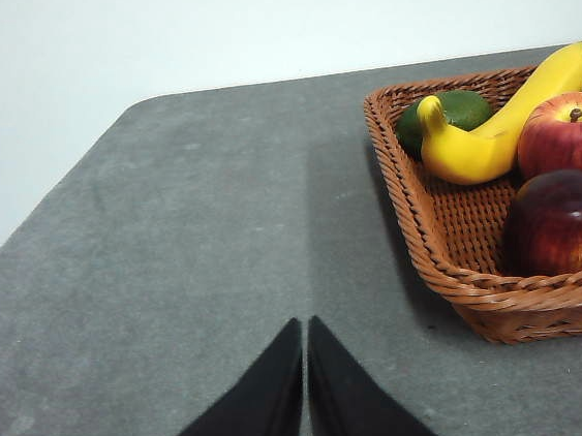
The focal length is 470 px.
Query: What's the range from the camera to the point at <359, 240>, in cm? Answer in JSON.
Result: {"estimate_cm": 34.7}
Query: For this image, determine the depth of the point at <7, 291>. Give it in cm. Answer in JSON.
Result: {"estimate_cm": 35.5}
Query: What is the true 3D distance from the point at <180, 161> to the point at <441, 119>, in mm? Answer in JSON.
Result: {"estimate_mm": 299}
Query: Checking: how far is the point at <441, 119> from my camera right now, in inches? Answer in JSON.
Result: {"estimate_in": 12.1}
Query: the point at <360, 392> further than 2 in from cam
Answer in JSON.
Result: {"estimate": true}
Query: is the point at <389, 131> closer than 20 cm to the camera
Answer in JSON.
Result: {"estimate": false}
